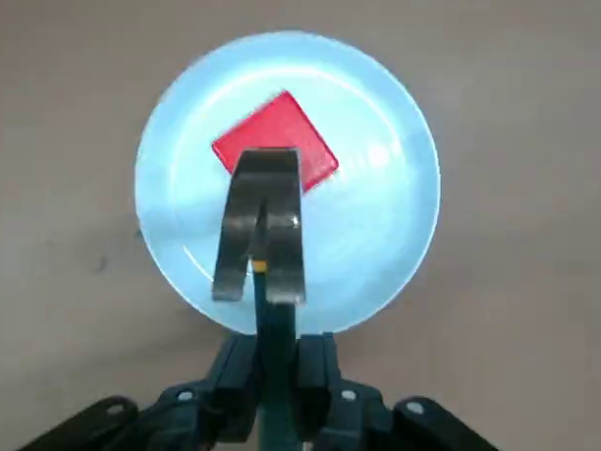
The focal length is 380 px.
### distance from camera to pixel (x=217, y=184)? [centimeters] Round it. Answer in JSON.
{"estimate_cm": 25}

### distance from camera to pixel (x=25, y=44)? [centimeters] Round it. Answer in JSON.
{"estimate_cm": 25}

### distance from camera to pixel (x=416, y=166)? [centimeters] Round it. Answer in JSON.
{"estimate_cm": 24}

### distance from camera to pixel (x=14, y=283)? [centimeters] Round it. Answer in JSON.
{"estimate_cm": 26}

